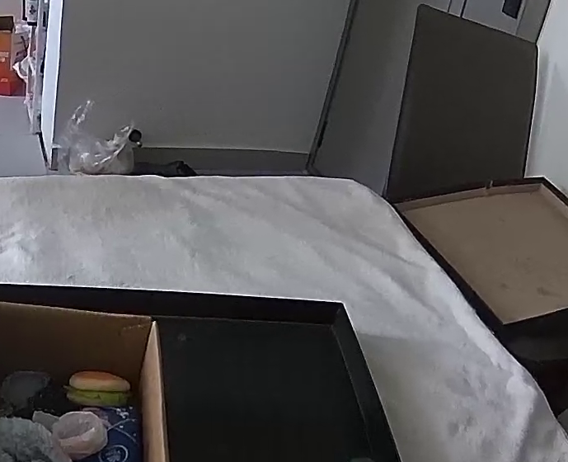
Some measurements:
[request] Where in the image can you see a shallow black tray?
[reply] x=265, y=429
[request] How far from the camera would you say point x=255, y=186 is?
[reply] 996 mm.
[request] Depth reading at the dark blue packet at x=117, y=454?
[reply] 457 mm.
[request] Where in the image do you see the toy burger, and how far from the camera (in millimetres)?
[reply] x=98, y=388, 485 mm
